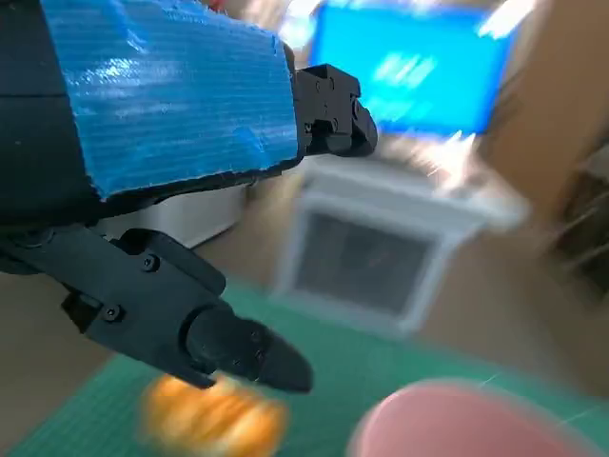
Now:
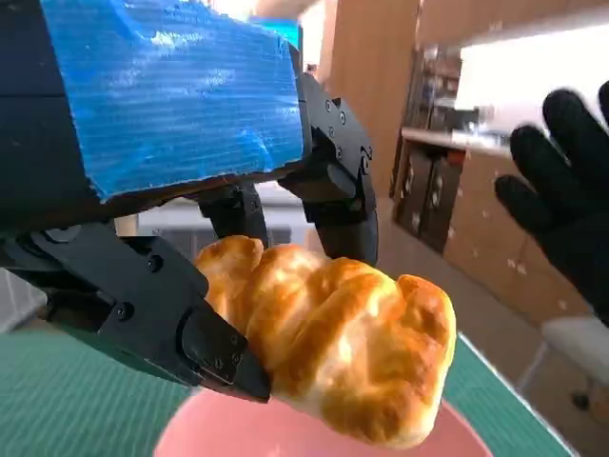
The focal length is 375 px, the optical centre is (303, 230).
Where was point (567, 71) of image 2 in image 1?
out of view
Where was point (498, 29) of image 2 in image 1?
out of view
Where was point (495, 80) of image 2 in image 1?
out of view
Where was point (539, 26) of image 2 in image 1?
out of view
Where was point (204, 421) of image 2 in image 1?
[388, 419]
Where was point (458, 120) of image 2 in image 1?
out of view
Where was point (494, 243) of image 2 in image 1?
out of view
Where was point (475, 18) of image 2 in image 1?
out of view
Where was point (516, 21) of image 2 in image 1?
out of view
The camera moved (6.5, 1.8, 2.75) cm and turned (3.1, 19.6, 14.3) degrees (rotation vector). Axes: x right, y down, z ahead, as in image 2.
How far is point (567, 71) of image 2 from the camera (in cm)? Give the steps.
Same point in image 1: out of view, so can't triangulate
Depth: about 195.2 cm
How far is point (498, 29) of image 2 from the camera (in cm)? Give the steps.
Same point in image 1: out of view, so can't triangulate
Depth: about 215.0 cm
